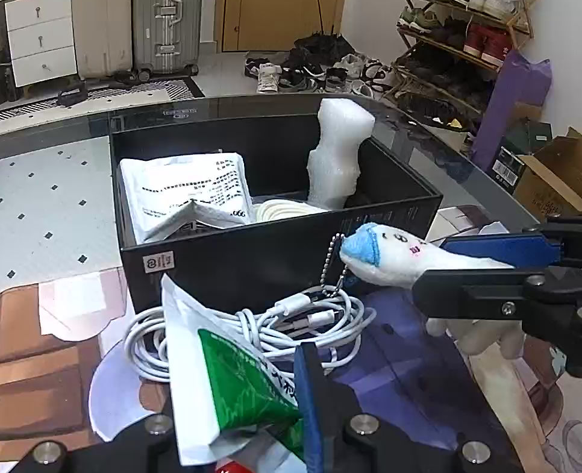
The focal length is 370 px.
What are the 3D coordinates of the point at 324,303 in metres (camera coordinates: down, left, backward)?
(0.035, -0.017, -0.188)

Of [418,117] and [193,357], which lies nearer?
[193,357]

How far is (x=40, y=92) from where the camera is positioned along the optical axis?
4.939 feet

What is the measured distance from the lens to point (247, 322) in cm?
16.9

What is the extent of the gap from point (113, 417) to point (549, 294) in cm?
18.7

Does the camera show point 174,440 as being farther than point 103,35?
No

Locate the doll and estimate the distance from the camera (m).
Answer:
(391, 255), 0.141 m

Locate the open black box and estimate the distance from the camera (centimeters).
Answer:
[265, 255], 16.8 centimeters

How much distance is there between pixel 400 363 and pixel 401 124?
41.2cm

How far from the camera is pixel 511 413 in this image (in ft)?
0.584

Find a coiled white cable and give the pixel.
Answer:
(295, 321)

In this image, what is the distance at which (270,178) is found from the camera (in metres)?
0.286

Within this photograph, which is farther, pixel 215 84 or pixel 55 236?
pixel 215 84

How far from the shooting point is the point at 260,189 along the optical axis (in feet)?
0.950

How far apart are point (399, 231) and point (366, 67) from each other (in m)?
2.128

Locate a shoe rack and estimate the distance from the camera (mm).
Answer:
(470,14), 1275 mm

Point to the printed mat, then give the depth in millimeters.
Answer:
(36,363), 157 millimeters

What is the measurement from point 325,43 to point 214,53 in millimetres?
709

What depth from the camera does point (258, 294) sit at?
18.2 cm

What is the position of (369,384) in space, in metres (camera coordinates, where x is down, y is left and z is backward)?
(0.079, -0.043, -0.186)

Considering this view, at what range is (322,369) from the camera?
0.102 meters

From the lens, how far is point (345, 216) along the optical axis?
0.577ft
